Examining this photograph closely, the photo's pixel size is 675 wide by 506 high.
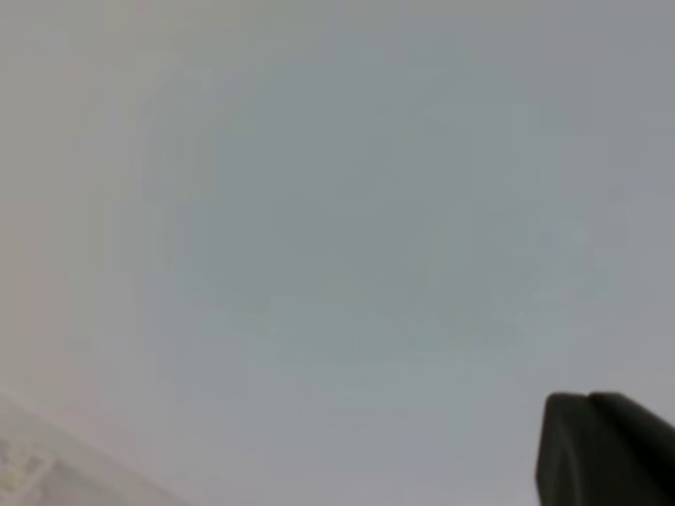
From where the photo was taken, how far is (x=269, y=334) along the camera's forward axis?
1.597 feet

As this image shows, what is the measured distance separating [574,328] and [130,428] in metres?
0.36

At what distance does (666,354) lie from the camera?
16.69 inches

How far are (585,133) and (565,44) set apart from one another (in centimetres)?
5.2

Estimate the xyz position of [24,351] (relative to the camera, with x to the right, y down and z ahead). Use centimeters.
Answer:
(-25.2, 6.7, 54.2)

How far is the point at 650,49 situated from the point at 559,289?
0.15 meters

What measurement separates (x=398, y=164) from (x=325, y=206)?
5.6 centimetres

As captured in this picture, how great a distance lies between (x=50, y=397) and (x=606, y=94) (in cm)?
48.1

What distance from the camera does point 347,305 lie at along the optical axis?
1.499 feet

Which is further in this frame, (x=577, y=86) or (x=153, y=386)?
(x=153, y=386)

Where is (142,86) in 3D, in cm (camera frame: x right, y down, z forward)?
(-12.3, -12.4, 43.3)

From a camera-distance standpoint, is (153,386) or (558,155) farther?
(153,386)

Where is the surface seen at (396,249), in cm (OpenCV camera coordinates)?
(4.7, -1.5, 43.1)

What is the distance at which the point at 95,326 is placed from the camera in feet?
1.71

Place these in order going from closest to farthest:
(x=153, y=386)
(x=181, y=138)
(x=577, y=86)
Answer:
1. (x=577, y=86)
2. (x=181, y=138)
3. (x=153, y=386)

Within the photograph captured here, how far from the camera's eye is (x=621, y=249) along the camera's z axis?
0.40 m

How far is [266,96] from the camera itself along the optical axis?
41.3cm

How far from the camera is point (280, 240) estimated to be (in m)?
0.45

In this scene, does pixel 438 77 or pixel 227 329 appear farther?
pixel 227 329

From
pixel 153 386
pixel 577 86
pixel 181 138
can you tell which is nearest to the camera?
pixel 577 86

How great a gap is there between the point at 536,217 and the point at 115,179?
0.29 metres

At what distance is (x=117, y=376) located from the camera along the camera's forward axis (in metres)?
0.53

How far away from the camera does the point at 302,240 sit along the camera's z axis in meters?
0.45
